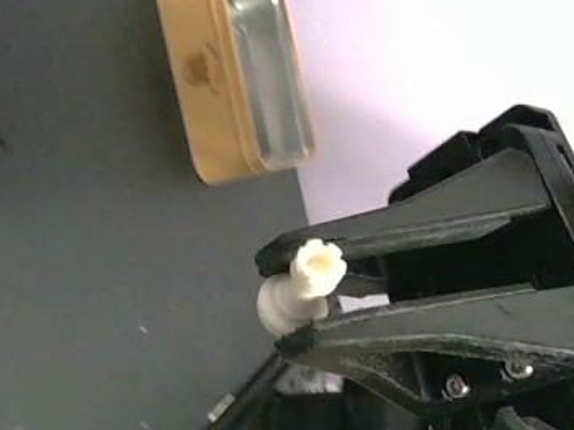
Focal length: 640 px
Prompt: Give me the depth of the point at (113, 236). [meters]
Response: 0.399 meters

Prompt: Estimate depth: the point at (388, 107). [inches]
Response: 31.8 inches

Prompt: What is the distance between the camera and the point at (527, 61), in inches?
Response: 29.8 inches

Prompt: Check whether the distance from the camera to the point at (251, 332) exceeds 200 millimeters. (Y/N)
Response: Y

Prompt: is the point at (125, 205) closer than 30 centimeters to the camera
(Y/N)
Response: N

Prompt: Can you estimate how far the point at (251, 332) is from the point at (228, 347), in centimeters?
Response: 5.1 centimeters

